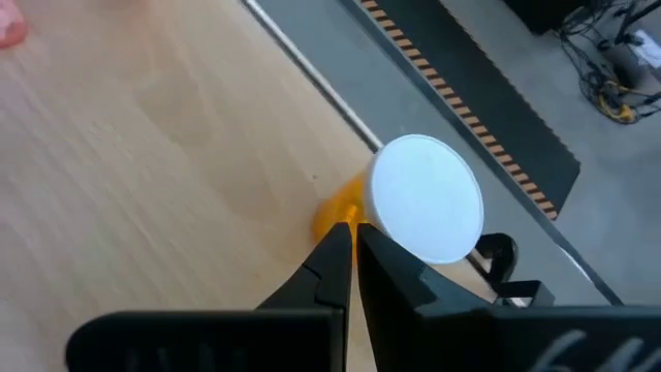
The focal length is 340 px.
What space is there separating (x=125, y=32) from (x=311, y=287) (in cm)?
16.1

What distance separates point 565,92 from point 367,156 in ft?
7.64

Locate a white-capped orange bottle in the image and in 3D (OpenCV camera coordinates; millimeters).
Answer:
(418,202), at (29, 5, 107)

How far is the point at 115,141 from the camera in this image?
14.3cm

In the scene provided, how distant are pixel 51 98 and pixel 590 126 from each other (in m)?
2.49

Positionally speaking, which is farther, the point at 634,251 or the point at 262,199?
the point at 634,251

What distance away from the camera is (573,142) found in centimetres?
186.8

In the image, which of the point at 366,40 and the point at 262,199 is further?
the point at 366,40

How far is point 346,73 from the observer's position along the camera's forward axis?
1427 mm

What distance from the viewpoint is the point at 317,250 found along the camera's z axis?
0.09 metres

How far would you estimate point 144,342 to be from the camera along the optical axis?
0.03 m

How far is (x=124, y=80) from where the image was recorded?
15.2cm

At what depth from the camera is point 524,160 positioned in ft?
5.50

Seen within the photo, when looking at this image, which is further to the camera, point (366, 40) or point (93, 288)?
point (366, 40)

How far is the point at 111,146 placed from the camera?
0.14m

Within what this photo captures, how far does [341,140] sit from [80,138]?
0.390 feet

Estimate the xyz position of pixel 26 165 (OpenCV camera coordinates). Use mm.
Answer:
(-117, -8, 129)

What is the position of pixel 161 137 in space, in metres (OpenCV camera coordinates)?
(-0.075, -0.021, 0.150)
